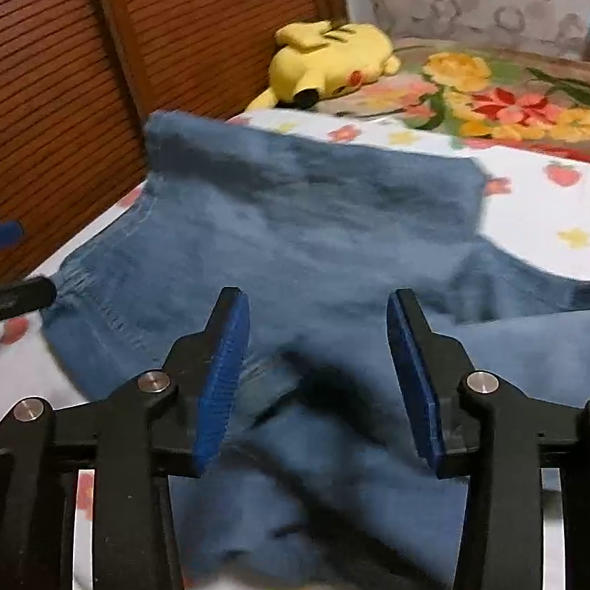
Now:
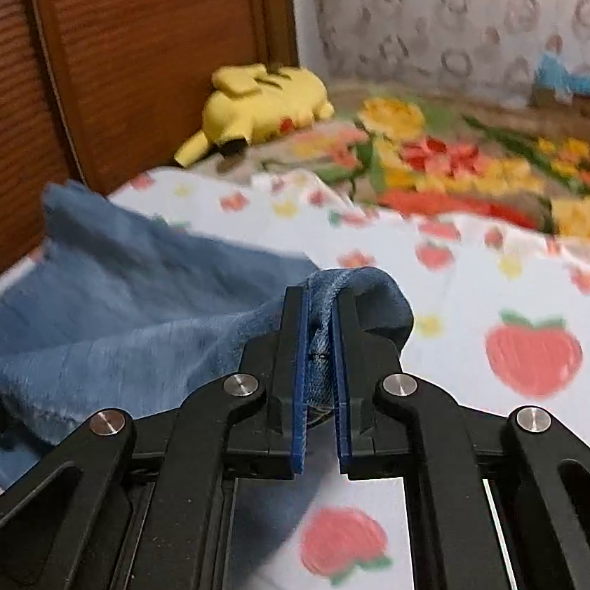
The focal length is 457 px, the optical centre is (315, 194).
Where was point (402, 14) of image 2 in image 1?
out of view
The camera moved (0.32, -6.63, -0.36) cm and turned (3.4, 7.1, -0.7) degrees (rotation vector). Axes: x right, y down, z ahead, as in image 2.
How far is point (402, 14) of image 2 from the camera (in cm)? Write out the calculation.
Same point in image 1: out of view, so can't triangulate
Depth by eye ≈ 201.5 cm
